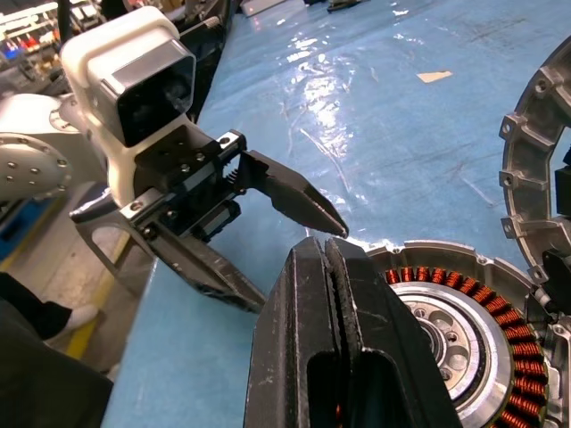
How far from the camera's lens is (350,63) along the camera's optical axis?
0.46 m

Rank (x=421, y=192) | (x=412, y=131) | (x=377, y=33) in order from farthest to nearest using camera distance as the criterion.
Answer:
(x=377, y=33) > (x=412, y=131) > (x=421, y=192)

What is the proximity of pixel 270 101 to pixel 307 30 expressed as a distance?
0.29m

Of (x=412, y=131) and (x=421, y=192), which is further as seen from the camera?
(x=412, y=131)

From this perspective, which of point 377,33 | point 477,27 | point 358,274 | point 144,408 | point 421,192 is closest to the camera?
point 358,274

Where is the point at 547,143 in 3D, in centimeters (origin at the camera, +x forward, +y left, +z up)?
(11.5, -8.8, 2.5)

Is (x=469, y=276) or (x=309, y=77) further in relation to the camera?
(x=309, y=77)

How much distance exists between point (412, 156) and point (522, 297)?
0.15 m

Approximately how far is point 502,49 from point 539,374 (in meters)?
0.34

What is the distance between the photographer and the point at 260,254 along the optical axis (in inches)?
9.65

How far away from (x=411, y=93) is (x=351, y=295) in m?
0.33

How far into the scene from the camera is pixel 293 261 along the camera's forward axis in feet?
0.27

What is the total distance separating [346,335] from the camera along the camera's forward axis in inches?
2.47

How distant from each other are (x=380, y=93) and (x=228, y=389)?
0.32 m

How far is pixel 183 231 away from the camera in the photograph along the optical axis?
189mm

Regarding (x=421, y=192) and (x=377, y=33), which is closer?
(x=421, y=192)

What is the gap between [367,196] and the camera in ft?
0.83

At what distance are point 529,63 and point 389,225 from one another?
0.22 meters

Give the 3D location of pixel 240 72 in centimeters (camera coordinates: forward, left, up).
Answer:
(61.8, 7.1, 25.8)

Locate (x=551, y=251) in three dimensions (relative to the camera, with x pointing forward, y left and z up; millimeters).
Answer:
(119, -92, -11)

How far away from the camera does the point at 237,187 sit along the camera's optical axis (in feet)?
0.68

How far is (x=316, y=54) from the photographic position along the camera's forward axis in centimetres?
53.5

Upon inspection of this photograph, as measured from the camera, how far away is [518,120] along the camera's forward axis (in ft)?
0.39
